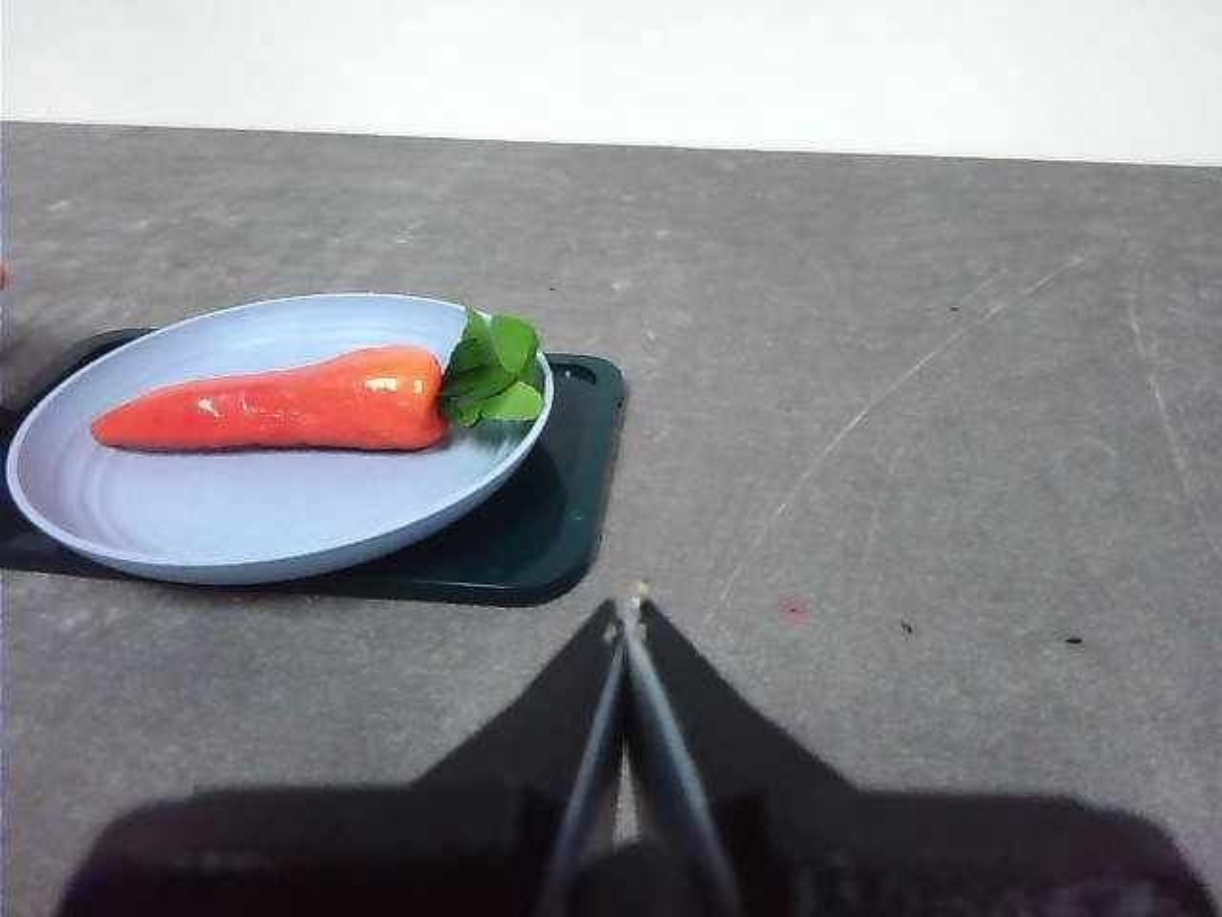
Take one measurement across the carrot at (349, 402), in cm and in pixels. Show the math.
Physical size: about 15.2 cm
Edge pixels: (162, 450), (534, 356)
Apparent size = sqrt((534 - 162)^2 + (450 - 356)^2) = 384 px
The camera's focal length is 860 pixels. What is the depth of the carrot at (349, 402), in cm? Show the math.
Depth = focal length * physical size / apparent size = 860 * 15.2 / 384 = 34.0 cm
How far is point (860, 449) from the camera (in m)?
0.370
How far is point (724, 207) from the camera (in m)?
0.612
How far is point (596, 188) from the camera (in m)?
0.646
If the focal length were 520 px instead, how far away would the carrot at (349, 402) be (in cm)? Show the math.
Depth = focal length * physical size / apparent size = 520 * 15.2 / 384 = 20.6 cm
